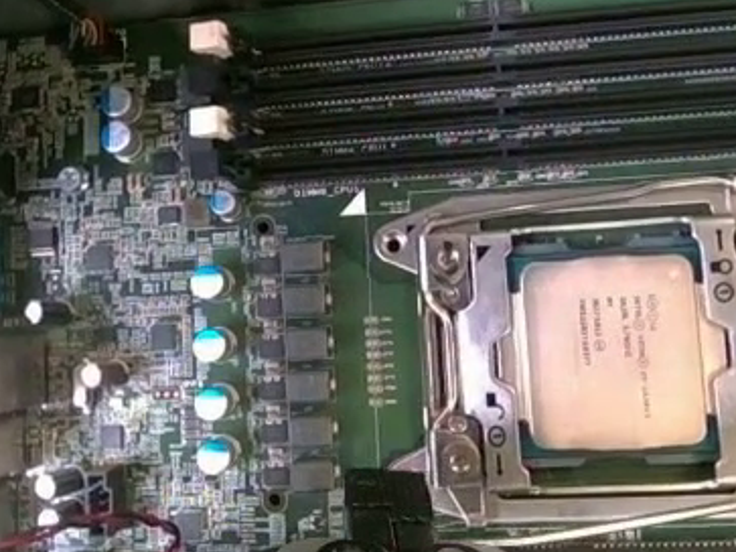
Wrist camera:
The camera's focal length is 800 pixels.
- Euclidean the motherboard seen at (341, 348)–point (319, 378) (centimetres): 1.0
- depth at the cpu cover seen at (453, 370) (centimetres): 18.6
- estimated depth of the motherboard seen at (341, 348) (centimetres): 19.3
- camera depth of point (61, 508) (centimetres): 18.7
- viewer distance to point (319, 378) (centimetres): 18.8
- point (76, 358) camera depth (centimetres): 19.9
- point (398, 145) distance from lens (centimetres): 19.5
